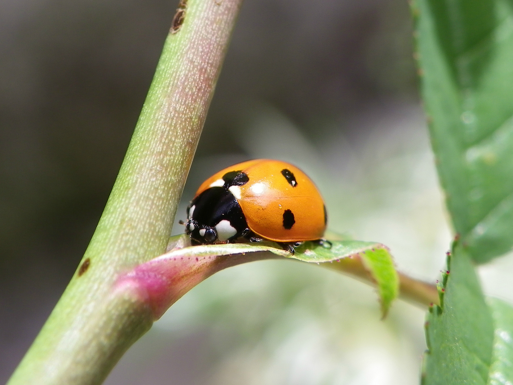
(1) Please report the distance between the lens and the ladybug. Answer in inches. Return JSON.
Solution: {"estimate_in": 1.4}
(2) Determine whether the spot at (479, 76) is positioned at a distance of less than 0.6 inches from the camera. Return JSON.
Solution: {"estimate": false}
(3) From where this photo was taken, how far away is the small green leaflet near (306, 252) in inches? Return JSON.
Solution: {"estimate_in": 1.1}
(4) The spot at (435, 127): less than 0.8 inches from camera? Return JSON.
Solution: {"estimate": false}
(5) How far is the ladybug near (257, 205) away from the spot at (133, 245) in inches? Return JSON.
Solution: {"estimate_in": 0.6}
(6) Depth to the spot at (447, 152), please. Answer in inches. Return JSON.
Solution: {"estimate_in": 1.4}
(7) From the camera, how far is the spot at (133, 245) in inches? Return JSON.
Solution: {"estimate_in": 0.9}
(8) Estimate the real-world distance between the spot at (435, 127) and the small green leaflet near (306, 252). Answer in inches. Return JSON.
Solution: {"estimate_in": 0.4}
